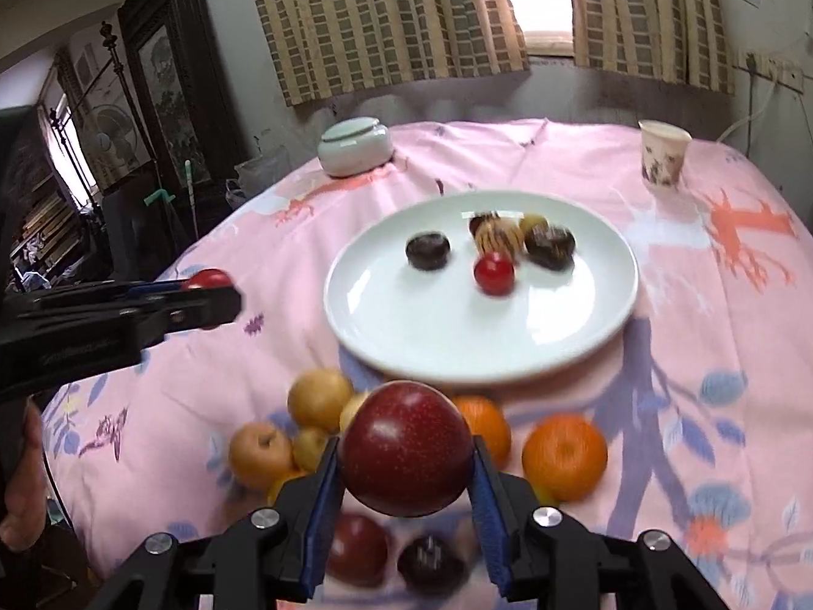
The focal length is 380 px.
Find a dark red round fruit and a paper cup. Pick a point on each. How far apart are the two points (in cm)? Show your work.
Dark red round fruit: pixel (407, 444), depth ≈ 10.2 cm
Paper cup: pixel (665, 143), depth ≈ 32.3 cm
Difference across the image ≈ 41.7 cm
Depth difference = 32.3 - 10.2 = 22.1 cm
Straight-line distance = sqrt(difference across the image^2 + depth difference^2) = sqrt(41.7^2 + 22.1^2) = 47.2 cm
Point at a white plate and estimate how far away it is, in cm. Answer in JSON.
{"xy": [411, 323], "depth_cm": 29.2}
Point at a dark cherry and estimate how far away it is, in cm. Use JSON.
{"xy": [431, 568], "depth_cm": 15.1}
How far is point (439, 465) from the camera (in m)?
0.102
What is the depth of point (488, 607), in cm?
14.7
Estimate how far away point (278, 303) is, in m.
0.360
